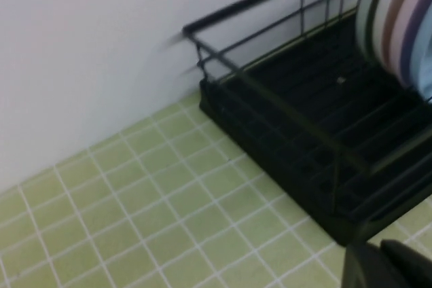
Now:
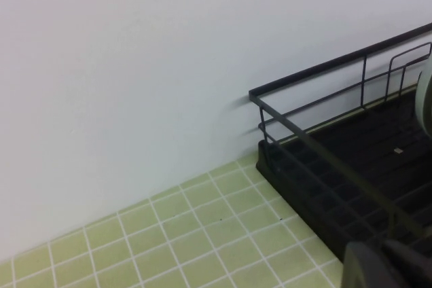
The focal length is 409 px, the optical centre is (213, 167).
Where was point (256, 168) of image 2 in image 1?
[200, 108]
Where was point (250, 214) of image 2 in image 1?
[197, 157]
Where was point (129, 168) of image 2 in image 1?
[61, 118]
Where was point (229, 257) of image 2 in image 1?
[180, 202]
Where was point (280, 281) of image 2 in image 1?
[232, 222]
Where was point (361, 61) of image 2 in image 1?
out of view
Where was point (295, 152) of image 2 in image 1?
[239, 89]
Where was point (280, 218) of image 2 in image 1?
[228, 159]
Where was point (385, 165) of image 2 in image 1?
[327, 96]
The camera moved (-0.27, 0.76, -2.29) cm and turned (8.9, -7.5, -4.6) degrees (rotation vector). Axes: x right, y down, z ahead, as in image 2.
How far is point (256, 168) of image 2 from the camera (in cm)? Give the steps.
Match in image 1: (200, 108)
Lens distortion: small
Corrected for the turn = (200, 108) rotated by (-8.9, 7.5, 4.6) degrees = (256, 173)
Disparity in y = 173 - 168 = 5 px, too small to triangulate
Estimated depth: about 65.7 cm
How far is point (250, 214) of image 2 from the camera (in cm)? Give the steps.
Match in image 1: (197, 157)
Lens distortion: small
Corrected for the turn = (197, 157) rotated by (-8.9, 7.5, 4.6) degrees = (249, 222)
Disparity in y = 222 - 214 = 8 px, too small to triangulate
Estimated depth: about 58.2 cm
